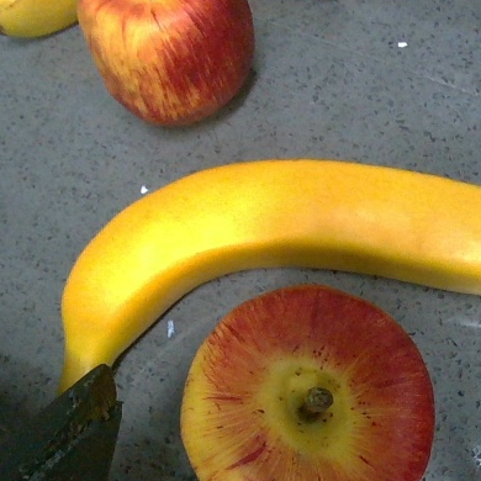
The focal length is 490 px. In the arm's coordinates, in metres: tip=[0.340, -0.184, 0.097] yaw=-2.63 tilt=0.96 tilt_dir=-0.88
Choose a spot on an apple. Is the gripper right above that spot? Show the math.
Apple: pixel (308, 448)
Going straight down, the gripper lands at: (322, 387)
Error right in the image ≈ -0.003 m
Error up in the image ≈ -0.014 m
Image right, in the arm's axes = (cos(yaw), sin(yaw)) = (cos(-2.63), sin(-2.63)) = (-0.872, -0.490)
Image up, in the arm's axes = (-sin(yaw), cos(yaw)) = (0.490, -0.872)
Move = error right · image right + error up · image up = -0.003 · (-0.872, -0.490) + (-0.014) · (0.490, -0.872) = (-0.004, 0.014) m
Goal = tip + move = (0.340, -0.184) + (-0.004, 0.014) = (0.336, -0.170) m
Distance to move = √((-0.004)² + 0.014²) = 0.015 m
Lined up (within 0.02 m)? 0.015 < 0.02, so yes
